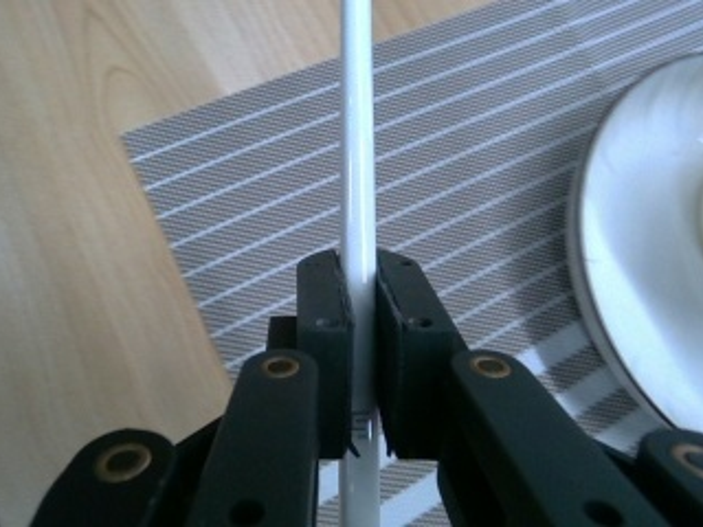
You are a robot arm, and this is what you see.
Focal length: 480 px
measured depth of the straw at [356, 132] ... 10.3 centimetres
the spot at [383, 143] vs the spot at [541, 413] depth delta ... 14.9 centimetres
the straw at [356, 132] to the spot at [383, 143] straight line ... 11.2 centimetres
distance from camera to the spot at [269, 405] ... 6.2 centimetres
